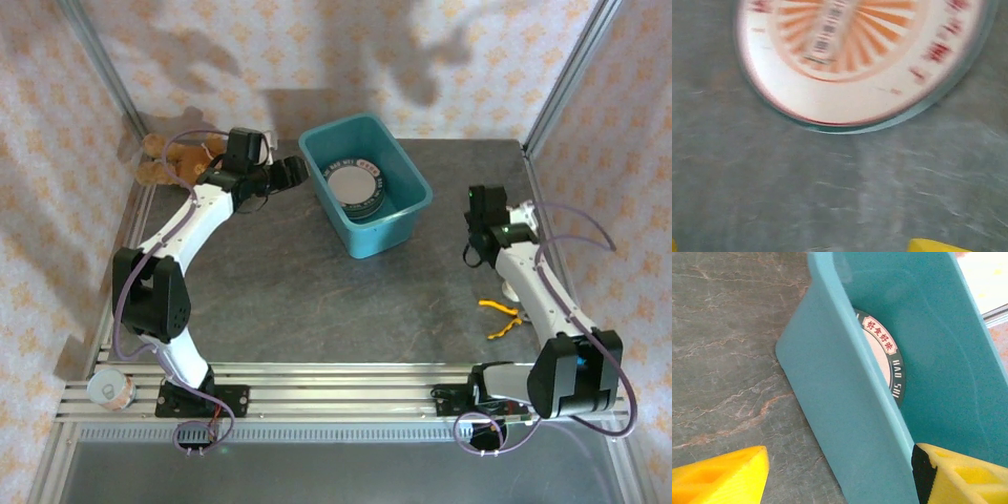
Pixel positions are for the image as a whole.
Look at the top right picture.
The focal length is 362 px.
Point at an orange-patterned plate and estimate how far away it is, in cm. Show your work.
Pixel: (861, 7)
Edges: (737, 17), (992, 17)
Span in pixels = 992 - 737 = 255 px
Real span ≈ 17.8 cm
Distance from the camera = focal length · real span / span in pixels = 362 · 17.8 / 255 = 25.3 cm
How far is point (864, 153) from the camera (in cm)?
24.3
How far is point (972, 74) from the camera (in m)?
0.22
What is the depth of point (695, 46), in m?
0.33
